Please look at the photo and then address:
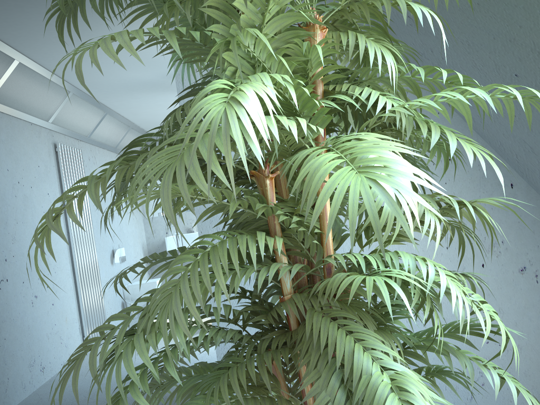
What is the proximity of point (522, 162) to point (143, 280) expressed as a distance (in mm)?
1686

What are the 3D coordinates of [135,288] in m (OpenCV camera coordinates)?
(-0.59, 0.38, 2.05)

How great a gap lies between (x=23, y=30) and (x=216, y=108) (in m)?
1.93

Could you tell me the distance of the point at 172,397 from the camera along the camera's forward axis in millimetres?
1089

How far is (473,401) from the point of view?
2039mm

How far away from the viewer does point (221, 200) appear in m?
0.88

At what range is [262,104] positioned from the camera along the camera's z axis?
80 cm

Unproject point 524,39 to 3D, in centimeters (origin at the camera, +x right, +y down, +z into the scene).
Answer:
(74, -48, 137)

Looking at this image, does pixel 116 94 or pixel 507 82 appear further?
pixel 116 94

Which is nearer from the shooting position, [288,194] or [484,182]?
[288,194]

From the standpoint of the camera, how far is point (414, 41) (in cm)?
185

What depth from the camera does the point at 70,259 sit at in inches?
80.7

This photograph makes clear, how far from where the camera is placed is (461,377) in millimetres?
965

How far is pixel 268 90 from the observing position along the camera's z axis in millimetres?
614

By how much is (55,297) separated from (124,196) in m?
1.14

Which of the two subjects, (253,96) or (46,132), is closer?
(253,96)

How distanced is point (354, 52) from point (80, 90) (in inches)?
54.4

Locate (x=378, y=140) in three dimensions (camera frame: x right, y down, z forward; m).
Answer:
(0.14, -0.08, 0.61)

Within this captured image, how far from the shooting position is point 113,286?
6.73 ft

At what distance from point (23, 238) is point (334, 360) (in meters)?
1.74

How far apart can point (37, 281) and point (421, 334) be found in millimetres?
1711

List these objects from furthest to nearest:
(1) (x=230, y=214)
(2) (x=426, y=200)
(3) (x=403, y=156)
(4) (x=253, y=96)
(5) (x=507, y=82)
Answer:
1. (5) (x=507, y=82)
2. (3) (x=403, y=156)
3. (2) (x=426, y=200)
4. (1) (x=230, y=214)
5. (4) (x=253, y=96)

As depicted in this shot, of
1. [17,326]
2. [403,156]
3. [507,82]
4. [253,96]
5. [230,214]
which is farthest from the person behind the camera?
[17,326]
